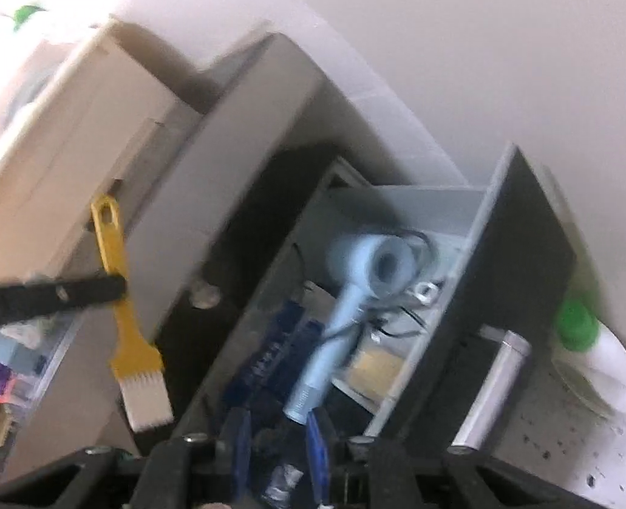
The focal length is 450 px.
(1) Is the camera closer to the silver bar handle located at (491, 389) than to the spot at (135, 228)? Yes or no?
Solution: yes
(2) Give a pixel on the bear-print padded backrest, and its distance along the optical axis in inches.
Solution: not in view
(3) The spot at (165, 198) vs the spot at (259, 495), which is nearer the lens?
Solution: the spot at (165, 198)
(4) Say the depth of the spot at (408, 246). No need to be exact.
Solution: 21 inches
